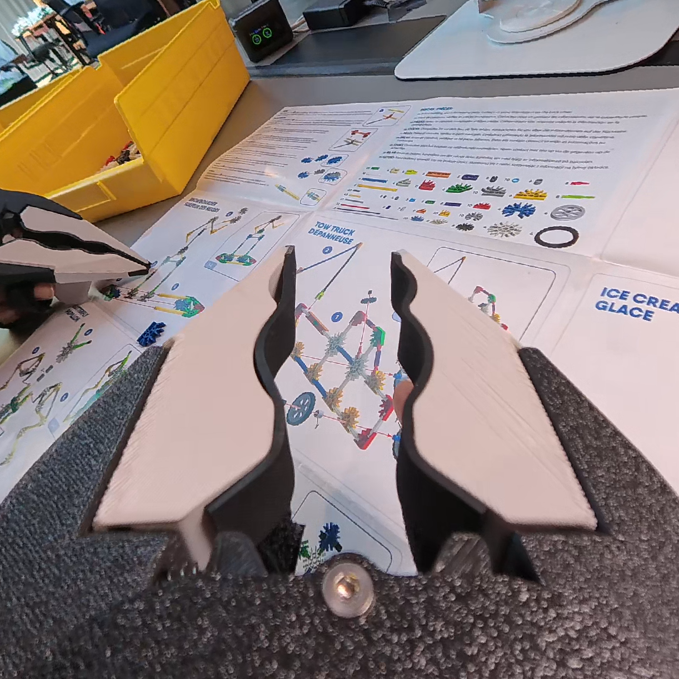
Depth check: is the spot at <443, 510> in front of the spot at <120, 331> from the camera's point of view?
=> Yep
How far from the camera would you say the spot at <378, 36> is, in centimeters? Roughly is fine.
=> Approximately 49 centimetres
Report the point-to-point distance between the spot at <378, 36> and the spot at <260, 350>. Measure in centimeters. Roughly is fine.
=> Approximately 54 centimetres
